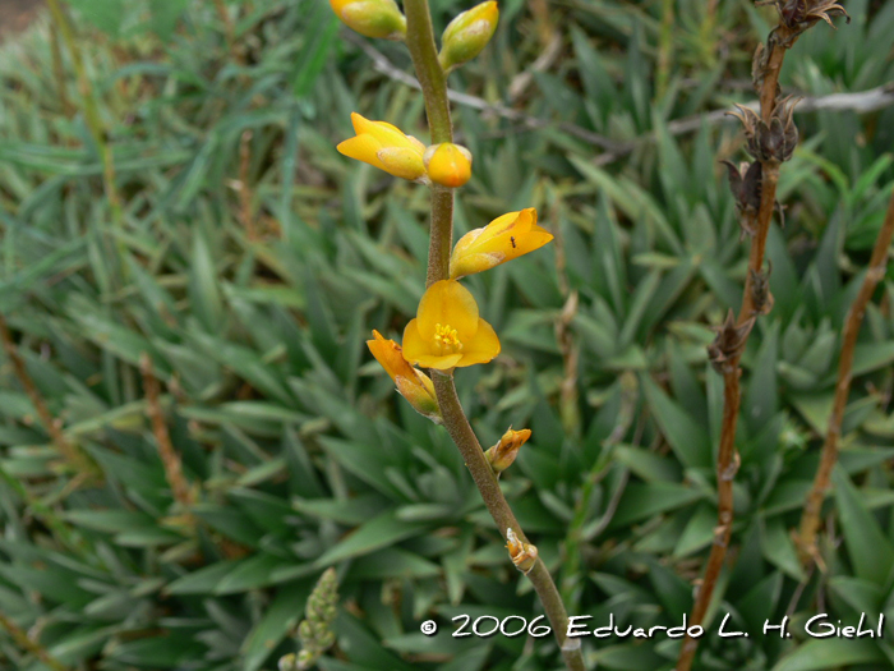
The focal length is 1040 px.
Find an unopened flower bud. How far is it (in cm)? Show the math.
Location: (406, 377)
Edges: (373, 331), (441, 422)
Apparent span = √((441 − 373)² + (422 − 331)²) = 114 px
True span ≈ 1.9 cm
Depth = focal length × true span ÷ apparent span = 1040 × 1.9 ÷ 114 = 17.3 cm
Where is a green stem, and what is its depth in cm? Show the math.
Location: (503, 511)
Edges: (434, 376), (583, 670)
Apparent span = √((583 − 434)² + (670 − 376)²) = 330 px
True span ≈ 5.8 cm
Depth = focal length × true span ÷ apparent span = 1040 × 5.8 ÷ 330 = 18.3 cm
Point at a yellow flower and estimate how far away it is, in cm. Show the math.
Location: (448, 330)
Edges: (416, 312), (494, 355)
Apparent span = √((494 − 416)² + (355 − 312)²) = 89 px
True span ≈ 1.5 cm
Depth = focal length × true span ÷ apparent span = 1040 × 1.5 ÷ 89 = 17.5 cm
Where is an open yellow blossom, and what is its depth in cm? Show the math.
Location: (498, 243)
Edges: (450, 265), (537, 225)
Apparent span = √((537 − 450)² + (265 − 225)²) = 96 px
True span ≈ 1.5 cm
Depth = focal length × true span ÷ apparent span = 1040 × 1.5 ÷ 96 = 16.2 cm
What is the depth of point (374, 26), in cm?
15.8
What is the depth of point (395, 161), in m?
0.158
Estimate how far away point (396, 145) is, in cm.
16.2
